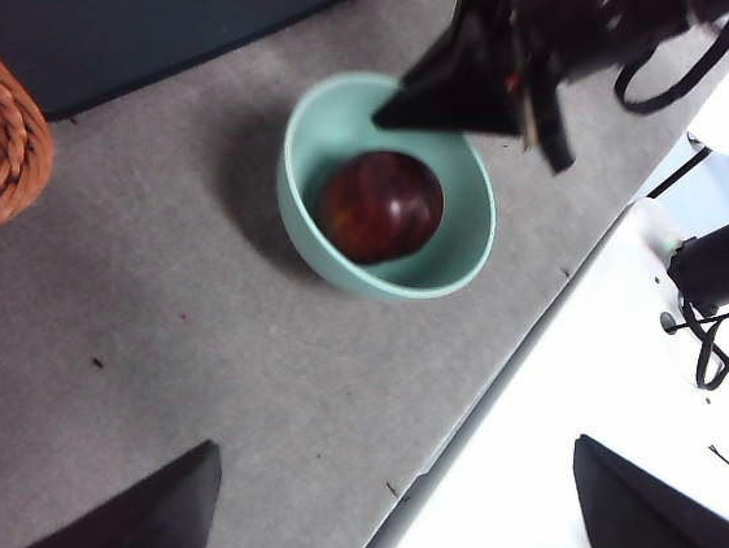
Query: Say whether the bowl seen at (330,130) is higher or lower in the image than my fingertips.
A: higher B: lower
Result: A: higher
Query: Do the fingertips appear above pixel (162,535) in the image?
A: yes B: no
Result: A: yes
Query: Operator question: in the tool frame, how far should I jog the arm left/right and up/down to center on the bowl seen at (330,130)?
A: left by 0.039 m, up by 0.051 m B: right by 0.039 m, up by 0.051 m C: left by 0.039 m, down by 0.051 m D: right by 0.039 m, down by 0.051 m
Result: A: left by 0.039 m, up by 0.051 m
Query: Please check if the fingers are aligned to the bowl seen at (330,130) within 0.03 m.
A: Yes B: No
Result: B: No
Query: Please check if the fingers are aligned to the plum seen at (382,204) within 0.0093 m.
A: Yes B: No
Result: B: No
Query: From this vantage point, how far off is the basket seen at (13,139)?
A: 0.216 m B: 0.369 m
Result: A: 0.216 m
